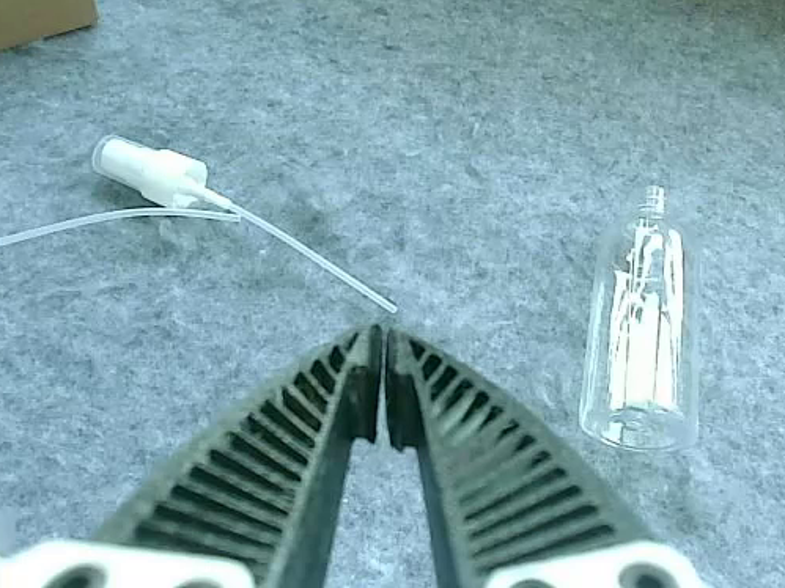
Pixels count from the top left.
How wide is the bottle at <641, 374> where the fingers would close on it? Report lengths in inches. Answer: 1.8 in
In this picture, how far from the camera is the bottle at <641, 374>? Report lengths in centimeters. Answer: 28.6 cm
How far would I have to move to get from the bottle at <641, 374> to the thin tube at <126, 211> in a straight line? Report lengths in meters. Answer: 0.211 m
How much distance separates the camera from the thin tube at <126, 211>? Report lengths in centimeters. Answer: 26.8 cm
